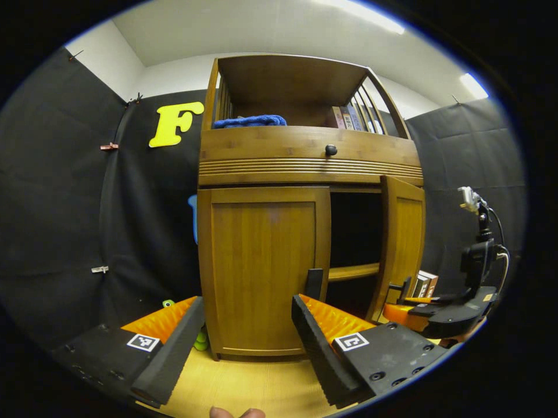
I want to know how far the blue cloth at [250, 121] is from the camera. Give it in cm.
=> I'd say 42.3 cm.
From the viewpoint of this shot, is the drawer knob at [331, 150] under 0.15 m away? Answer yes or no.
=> No
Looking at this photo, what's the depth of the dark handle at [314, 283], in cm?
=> It's 34.0 cm away.
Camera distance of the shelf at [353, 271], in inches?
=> Depth: 15.8 in.
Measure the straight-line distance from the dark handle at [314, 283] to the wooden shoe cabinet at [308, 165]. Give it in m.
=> 0.272 m or so.
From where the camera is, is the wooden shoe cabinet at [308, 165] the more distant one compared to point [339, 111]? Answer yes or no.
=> No
